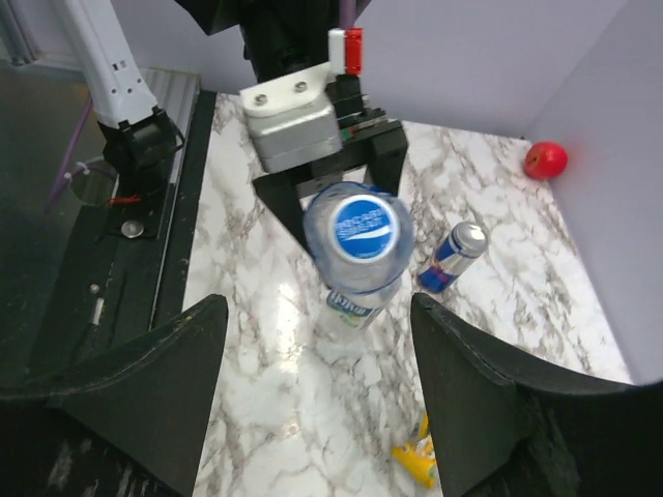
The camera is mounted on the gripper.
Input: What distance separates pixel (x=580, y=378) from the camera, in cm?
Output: About 7.3 centimeters
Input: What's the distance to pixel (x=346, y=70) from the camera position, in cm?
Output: About 18.7 centimeters
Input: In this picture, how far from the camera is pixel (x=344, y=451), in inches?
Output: About 19.7 inches
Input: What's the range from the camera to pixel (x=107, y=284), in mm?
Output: About 542 millimeters
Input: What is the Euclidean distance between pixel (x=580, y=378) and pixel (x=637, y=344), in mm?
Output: About 755 millimeters
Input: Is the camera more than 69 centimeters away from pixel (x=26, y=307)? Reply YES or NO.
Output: NO
